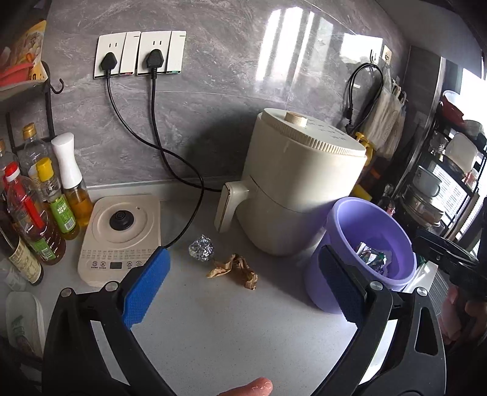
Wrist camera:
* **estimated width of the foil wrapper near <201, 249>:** 4 centimetres.
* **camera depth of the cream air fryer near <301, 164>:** 25 centimetres.
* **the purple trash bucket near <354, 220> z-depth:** 33 centimetres.
